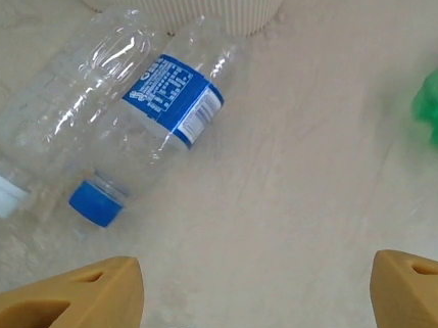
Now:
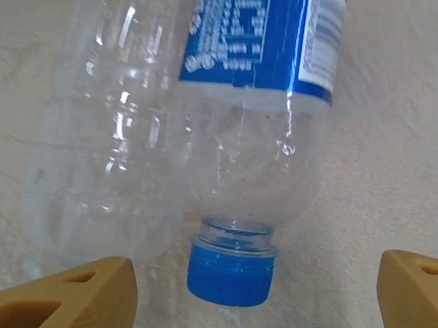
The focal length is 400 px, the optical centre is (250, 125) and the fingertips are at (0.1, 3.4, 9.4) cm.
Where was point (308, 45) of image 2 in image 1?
[190, 116]
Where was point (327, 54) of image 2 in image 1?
[197, 125]
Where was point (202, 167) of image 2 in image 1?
[111, 144]
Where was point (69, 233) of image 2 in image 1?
[22, 142]
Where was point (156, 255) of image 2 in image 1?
[52, 184]
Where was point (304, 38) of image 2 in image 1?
[190, 112]
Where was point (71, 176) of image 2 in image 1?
[41, 114]
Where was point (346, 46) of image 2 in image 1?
[216, 126]
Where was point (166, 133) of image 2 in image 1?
[101, 120]
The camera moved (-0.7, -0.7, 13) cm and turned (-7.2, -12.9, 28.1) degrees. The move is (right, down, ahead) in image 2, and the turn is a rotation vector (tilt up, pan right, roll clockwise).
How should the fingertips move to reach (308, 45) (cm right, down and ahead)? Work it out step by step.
Match in image 1: (190, 116)
Lens distortion: small
Without the rotation = (190, 116) rotated by (7.2, 12.9, -28.1) degrees = (268, 75)
Parallax in x = 268 - 308 = -40 px
Pixels from centre = 268 - 250 = 18 px
Depth = (focal length · move right - pixels from centre · move ahead) / parallax = (400 · (-0.7) - 18 · 13) / (-40) = (-280 - 234) / (-40) = -514 / (-40) = 12.8 cm
Right of the camera = (x - centre x) · depth / focal length = (308 - 250) · 12.8 / 400 = 1.9 cm
Down from the camera = (y - centre y) · depth / focal length = (45 - 125) · 12.8 / 400 = -2.6 cm
Offset = (right, down, depth) - fingertips = (1.9, -2.6, 12.8) - (0.1, 3.4, 9.4) = (1.8, -6.0, 3.4) cm
Would the fingertips close on that exact spot? no
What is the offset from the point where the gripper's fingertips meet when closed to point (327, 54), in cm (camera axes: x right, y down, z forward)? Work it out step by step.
Match in image 1: (197, 125)
Lens distortion: small
Without the rotation = (197, 125) rotated by (7.2, 12.9, -28.1) degrees = (278, 80)
Parallax in x = 278 - 327 = -49 px
Pixels from centre = 278 - 250 = 28 px
Depth = (focal length · move right - pixels from centre · move ahead) / parallax = (400 · (-0.7) - 28 · 13) / (-49) = (-280 - 364) / (-49) = -644 / (-49) = 13.1 cm
Right of the camera = (x - centre x) · depth / focal length = (327 - 250) · 13.1 / 400 = 2.5 cm
Down from the camera = (y - centre y) · depth / focal length = (54 - 125) · 13.1 / 400 = -2.3 cm
Offset = (right, down, depth) - fingertips = (2.5, -2.3, 13.1) - (0.1, 3.4, 9.4) = (2.4, -5.7, 3.7) cm
Would the fingertips close on that exact spot? no
